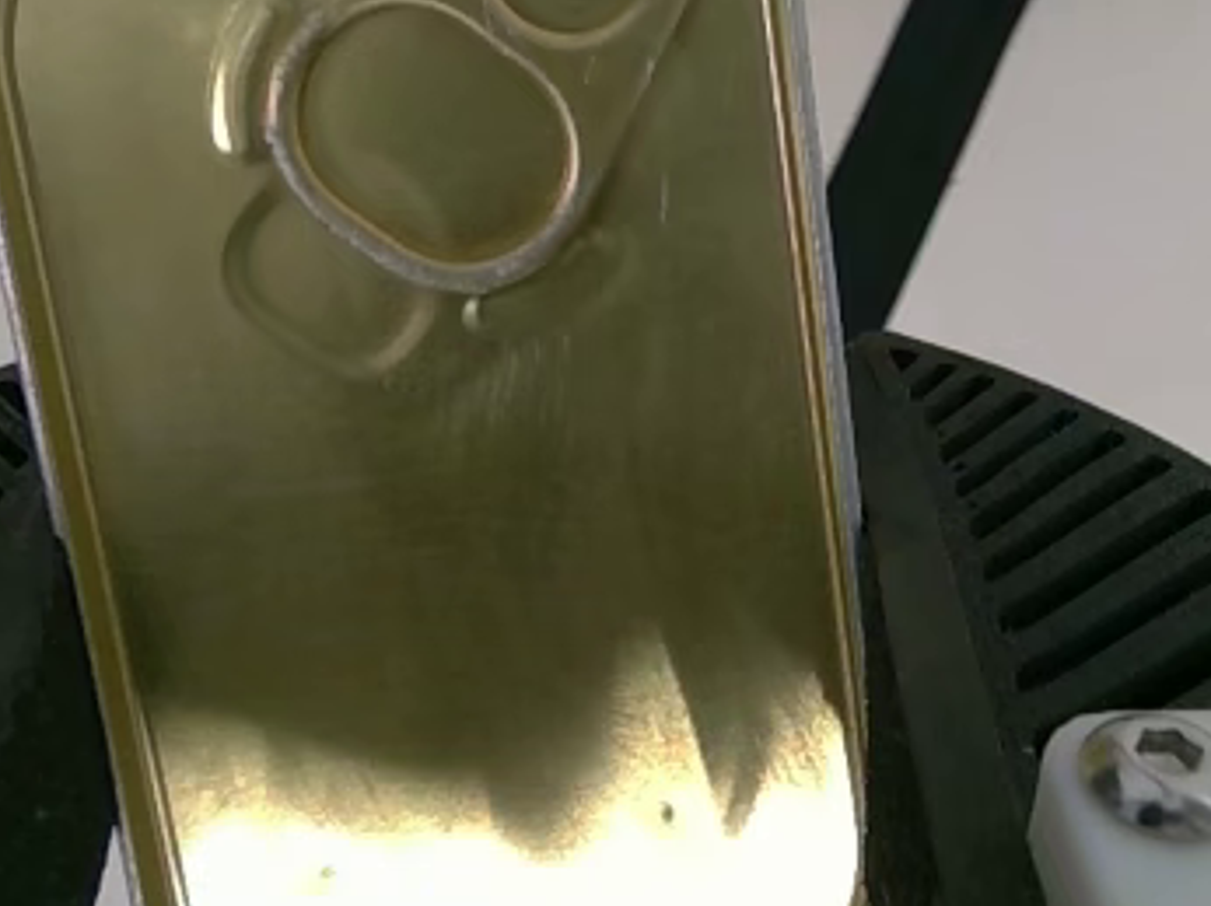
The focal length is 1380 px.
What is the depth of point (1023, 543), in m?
0.089
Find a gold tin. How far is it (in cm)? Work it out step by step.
Location: (386, 54)
Opposite edges: (53, 482), (838, 382)
Size in the image = √((838 - 53)² + (482 - 382)²) = 791 px
True size ≈ 5.2 cm
Distance from the camera = focal length × true size / size in the image = 1380 × 5.2 / 791 = 9.1 cm
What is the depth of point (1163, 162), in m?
0.228
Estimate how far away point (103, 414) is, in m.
0.090
